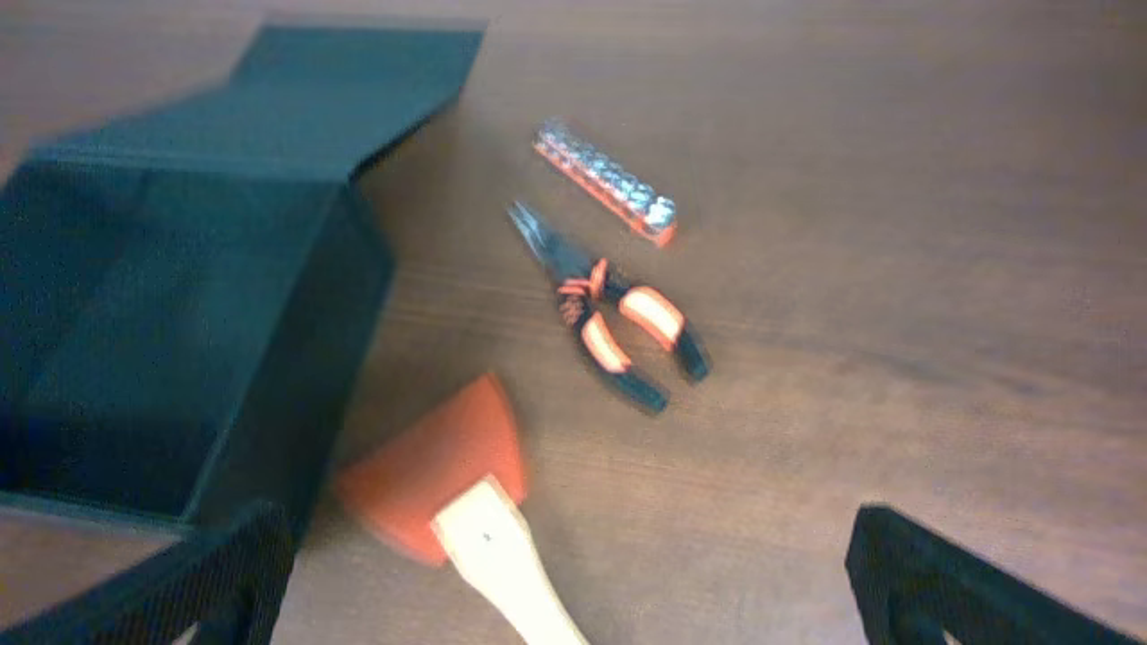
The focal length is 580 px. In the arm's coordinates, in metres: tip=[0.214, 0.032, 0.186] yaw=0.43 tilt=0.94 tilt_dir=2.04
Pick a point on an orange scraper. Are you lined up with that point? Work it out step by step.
Orange scraper: at (439, 484)
Where the gripper would land if lowered straight down: (595, 607)
Gap right in the picture ≈ -0.079 m
Gap up in the picture ≈ 0.057 m
Picture right, in the arm's axes = (cos(yaw), sin(yaw)) = (cos(0.43), sin(0.43)) = (0.909, 0.417)
Picture up, in the arm's axes = (-sin(yaw), cos(yaw)) = (-0.417, 0.909)
Move = gap right · picture right + gap up · picture up = -0.079 · (0.909, 0.417) + 0.057 · (-0.417, 0.909) = (-0.096, 0.019) m
Goal = tip + move = (0.214, 0.032) + (-0.096, 0.019) = (0.118, 0.051) m
Distance to move = √((-0.096)² + 0.019²) = 0.098 m
Lined up (within 0.02 m)? 0.098 ≥ 0.02, so no
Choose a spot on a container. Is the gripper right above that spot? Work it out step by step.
Container: at (341, 341)
Where the gripper would land if lowered straight down: (595, 607)
Gap right in the picture ≈ -0.131 m
Gap up in the picture ≈ 0.124 m
Picture right, in the arm's axes = (cos(yaw), sin(yaw)) = (cos(0.43), sin(0.43)) = (0.909, 0.417)
Picture up, in the arm's axes = (-sin(yaw), cos(yaw)) = (-0.417, 0.909)
Move = gap right · picture right + gap up · picture up = -0.131 · (0.909, 0.417) + 0.124 · (-0.417, 0.909) = (-0.171, 0.058) m
Goal = tip + move = (0.214, 0.032) + (-0.171, 0.058) = (0.043, 0.090) m
Distance to move = √((-0.171)² + 0.058²) = 0.181 m
Lined up (within 0.02 m)? 0.181 ≥ 0.02, so no
